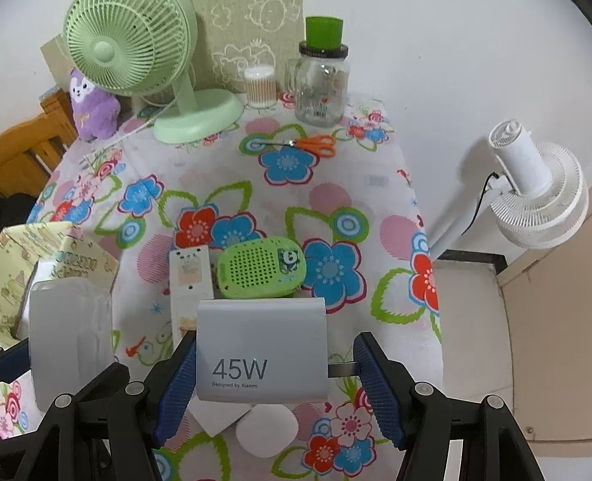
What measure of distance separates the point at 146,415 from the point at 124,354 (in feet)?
0.747

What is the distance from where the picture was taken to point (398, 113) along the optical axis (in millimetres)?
522

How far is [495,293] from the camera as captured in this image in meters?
1.031

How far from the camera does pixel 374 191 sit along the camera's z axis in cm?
34.0

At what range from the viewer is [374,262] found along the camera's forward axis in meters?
0.285

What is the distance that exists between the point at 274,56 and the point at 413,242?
1.390ft

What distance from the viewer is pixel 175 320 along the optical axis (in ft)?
0.712

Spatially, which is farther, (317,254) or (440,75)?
(440,75)

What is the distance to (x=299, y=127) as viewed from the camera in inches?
16.32

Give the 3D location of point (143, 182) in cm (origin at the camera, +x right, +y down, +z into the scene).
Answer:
(-23.1, -9.5, 35.0)

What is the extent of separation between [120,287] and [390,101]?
604 mm

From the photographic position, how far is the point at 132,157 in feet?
1.275

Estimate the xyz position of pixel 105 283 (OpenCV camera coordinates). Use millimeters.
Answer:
(-222, 44, 245)

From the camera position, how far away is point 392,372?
8.0cm

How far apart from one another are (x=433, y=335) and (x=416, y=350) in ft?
0.089

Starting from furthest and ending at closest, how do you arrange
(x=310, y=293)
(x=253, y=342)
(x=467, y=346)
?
(x=467, y=346) > (x=310, y=293) > (x=253, y=342)

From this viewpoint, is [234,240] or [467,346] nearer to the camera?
[234,240]

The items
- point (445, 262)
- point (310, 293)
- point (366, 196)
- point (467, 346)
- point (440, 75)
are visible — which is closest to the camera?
point (310, 293)

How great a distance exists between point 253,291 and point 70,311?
172mm

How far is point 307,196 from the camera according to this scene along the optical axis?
1.086 feet

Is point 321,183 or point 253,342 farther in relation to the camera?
point 321,183

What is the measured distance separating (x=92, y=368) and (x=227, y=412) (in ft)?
0.426

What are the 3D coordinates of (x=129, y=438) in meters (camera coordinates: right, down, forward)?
(-0.042, 0.049, 0.042)
